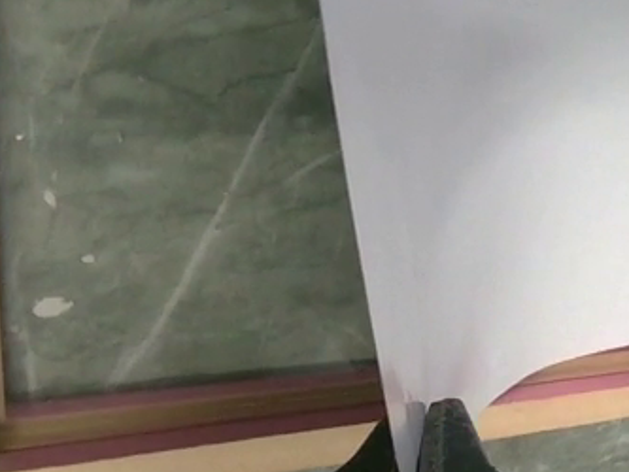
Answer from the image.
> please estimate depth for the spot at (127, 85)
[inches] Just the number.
7.5
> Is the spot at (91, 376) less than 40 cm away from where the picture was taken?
Yep.
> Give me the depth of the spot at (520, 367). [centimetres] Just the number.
24.4
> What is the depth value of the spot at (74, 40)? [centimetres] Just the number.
18.3
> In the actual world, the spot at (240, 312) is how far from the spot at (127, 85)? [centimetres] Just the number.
6.8
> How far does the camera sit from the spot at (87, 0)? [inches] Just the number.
7.1
